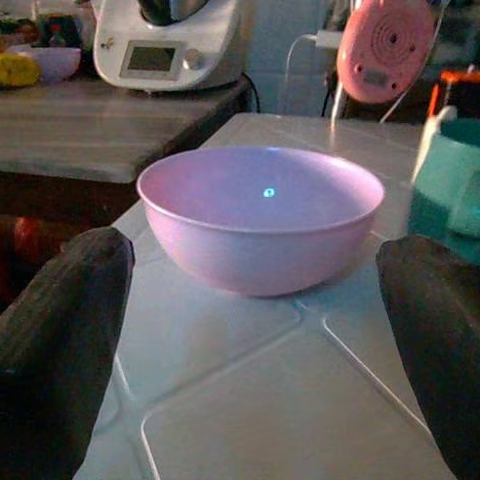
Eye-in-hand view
The physical width of the lilac bowl comes out to 4.7 inches.
The camera sees the white kitchen appliance at a depth of 32.0 inches.
The straight-line distance between the white kitchen appliance and the lilac bowl is 25.2 inches.
